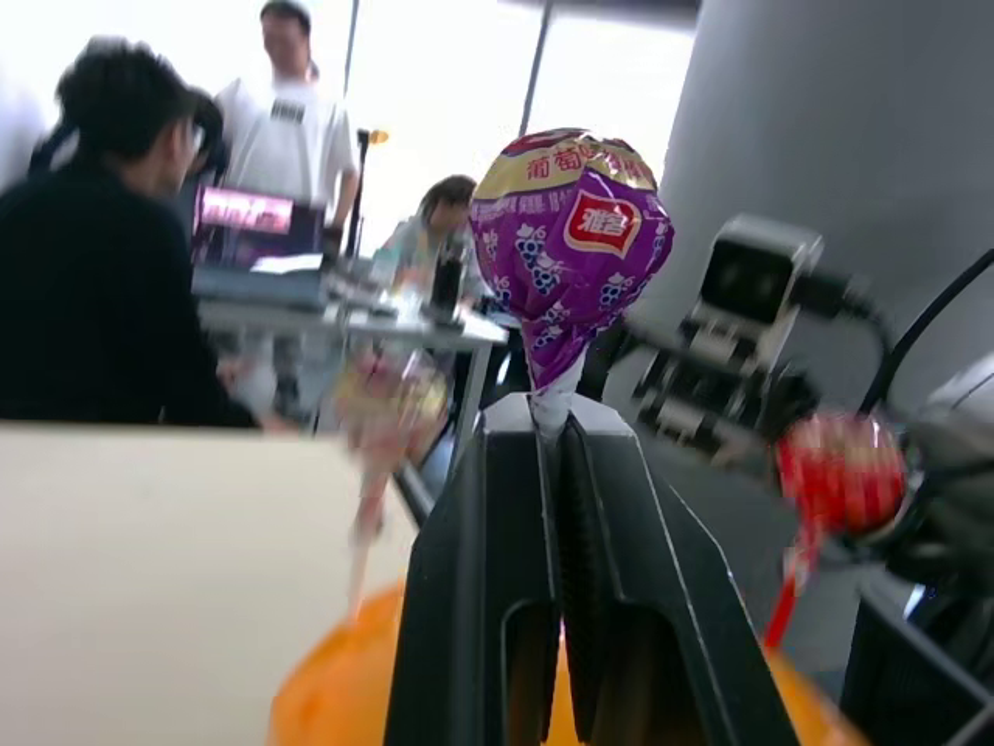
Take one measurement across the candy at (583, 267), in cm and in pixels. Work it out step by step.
Real size ≈ 2.8 cm
Endpoints: (496, 301), (673, 234)
Apparent size = √((673 − 496)² + (301 − 234)²) = 189 px
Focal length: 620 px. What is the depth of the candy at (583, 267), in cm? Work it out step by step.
Distance = focal length × real size / apparent size = 620 × 2.8 / 189 = 9.2 cm
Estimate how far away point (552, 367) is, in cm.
9.2
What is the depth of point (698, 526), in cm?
6.8
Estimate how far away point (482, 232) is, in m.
0.095
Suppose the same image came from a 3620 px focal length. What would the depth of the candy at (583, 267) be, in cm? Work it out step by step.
Distance = focal length × real size / apparent size = 3620 × 2.8 / 189 = 53.6 cm
